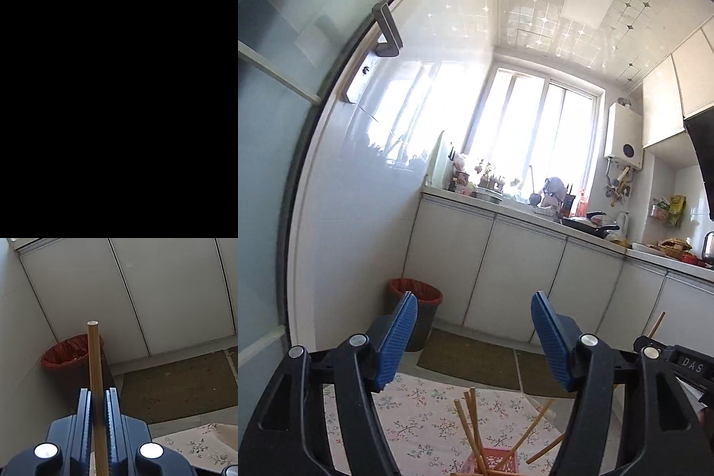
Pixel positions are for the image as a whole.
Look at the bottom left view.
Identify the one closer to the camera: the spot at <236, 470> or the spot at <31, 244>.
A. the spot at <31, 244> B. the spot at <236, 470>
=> B
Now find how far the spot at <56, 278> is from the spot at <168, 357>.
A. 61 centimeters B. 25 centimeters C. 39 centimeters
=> A
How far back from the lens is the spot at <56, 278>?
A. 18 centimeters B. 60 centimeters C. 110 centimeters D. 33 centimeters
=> C
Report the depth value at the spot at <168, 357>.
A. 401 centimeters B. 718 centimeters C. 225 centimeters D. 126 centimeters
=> D
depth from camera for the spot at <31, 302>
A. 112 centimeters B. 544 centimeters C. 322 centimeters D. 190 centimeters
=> A
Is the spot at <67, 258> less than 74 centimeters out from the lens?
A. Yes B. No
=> B
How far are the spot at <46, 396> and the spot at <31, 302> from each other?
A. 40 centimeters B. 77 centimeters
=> A
